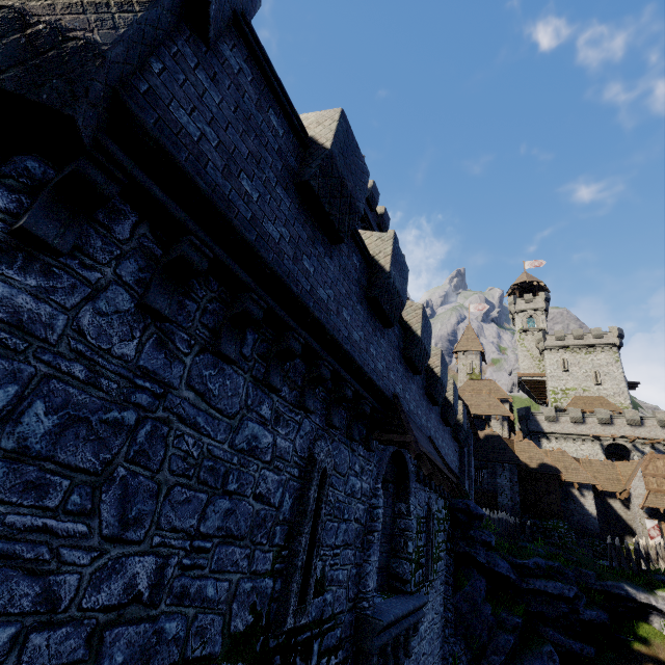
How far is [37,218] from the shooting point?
2.47m

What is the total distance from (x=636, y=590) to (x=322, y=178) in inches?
1191

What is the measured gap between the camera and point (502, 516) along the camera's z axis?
77.6ft

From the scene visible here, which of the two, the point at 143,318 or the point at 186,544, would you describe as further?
the point at 186,544

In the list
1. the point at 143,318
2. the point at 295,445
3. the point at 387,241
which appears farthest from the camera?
the point at 387,241

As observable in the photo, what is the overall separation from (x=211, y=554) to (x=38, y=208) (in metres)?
3.75

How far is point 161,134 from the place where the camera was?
10.1ft

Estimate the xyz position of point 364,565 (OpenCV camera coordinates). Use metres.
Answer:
(0.69, 5.06, 7.22)

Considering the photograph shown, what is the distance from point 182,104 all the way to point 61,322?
239 centimetres

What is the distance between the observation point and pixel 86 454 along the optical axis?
272 centimetres

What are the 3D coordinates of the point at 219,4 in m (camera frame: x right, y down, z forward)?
(-1.20, -3.50, 3.54)

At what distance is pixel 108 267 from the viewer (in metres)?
2.97

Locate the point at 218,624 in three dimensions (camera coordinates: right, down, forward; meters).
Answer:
(-1.29, 3.31, 3.77)

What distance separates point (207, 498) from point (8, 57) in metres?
4.12

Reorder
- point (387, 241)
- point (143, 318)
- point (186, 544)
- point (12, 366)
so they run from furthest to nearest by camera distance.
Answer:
point (387, 241) > point (186, 544) > point (143, 318) > point (12, 366)

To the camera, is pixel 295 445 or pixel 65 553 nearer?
pixel 65 553

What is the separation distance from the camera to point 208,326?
3920mm

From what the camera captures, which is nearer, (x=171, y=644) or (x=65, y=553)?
(x=65, y=553)

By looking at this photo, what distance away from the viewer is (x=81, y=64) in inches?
95.1

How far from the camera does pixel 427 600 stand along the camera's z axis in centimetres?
942

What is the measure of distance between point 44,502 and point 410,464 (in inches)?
407

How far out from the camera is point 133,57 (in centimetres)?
279

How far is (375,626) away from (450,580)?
11.1m
